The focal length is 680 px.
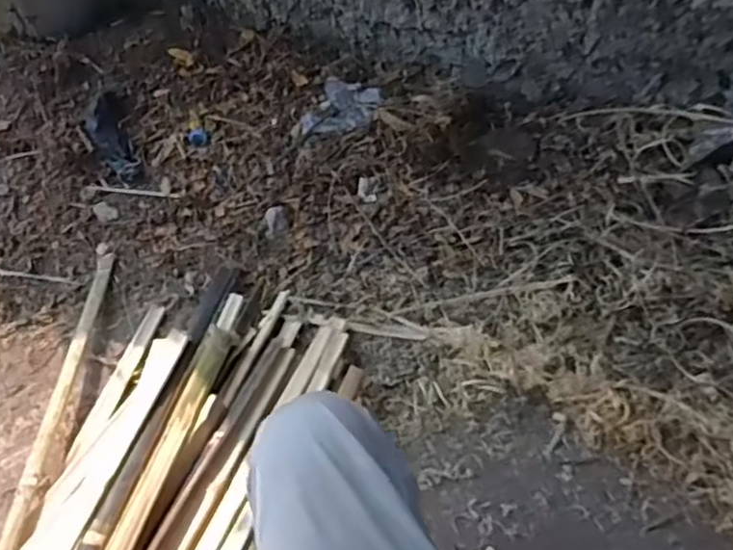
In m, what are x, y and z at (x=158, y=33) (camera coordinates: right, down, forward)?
(-0.434, -0.504, 1.313)

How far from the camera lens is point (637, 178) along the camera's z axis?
3.556ft

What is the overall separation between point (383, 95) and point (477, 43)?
18.8 centimetres

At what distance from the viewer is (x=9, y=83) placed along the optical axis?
4.207 ft

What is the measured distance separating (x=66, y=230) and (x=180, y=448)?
0.503 m

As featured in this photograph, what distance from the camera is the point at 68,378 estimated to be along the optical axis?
0.983m

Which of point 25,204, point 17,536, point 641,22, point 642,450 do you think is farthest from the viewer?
point 25,204

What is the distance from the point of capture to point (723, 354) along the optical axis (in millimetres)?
961

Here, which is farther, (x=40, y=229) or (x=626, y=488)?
(x=40, y=229)

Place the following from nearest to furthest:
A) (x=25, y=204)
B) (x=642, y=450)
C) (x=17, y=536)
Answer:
(x=17, y=536)
(x=642, y=450)
(x=25, y=204)

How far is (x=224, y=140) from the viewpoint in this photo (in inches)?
47.79

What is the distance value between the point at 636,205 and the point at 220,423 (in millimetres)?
695

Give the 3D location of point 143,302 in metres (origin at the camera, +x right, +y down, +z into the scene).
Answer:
(-0.372, 0.044, 1.092)

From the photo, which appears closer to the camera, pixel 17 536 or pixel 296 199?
pixel 17 536

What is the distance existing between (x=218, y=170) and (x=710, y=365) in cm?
79.5

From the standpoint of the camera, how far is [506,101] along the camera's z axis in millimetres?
1277

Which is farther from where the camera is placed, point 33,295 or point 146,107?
point 146,107

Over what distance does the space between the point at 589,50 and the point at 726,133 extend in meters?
0.238

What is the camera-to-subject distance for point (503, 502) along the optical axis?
35.28 inches

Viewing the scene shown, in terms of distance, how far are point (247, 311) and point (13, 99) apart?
0.705 m

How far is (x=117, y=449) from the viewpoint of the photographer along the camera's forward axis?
0.888 metres

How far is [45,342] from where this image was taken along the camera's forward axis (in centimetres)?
105.0

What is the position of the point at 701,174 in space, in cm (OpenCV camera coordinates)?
(47.7, -15.2, 103.8)
